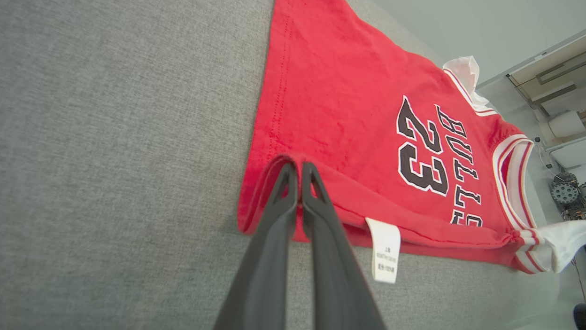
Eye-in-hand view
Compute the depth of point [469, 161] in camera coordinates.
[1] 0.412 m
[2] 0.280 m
2
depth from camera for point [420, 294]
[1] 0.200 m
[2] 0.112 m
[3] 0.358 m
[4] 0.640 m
1
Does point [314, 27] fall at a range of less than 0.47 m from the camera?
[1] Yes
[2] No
1
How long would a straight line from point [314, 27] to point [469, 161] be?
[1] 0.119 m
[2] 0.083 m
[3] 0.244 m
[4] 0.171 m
3
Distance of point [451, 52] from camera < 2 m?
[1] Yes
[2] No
1
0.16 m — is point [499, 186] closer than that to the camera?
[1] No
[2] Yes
1
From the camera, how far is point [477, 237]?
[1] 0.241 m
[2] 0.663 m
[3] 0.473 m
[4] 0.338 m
1
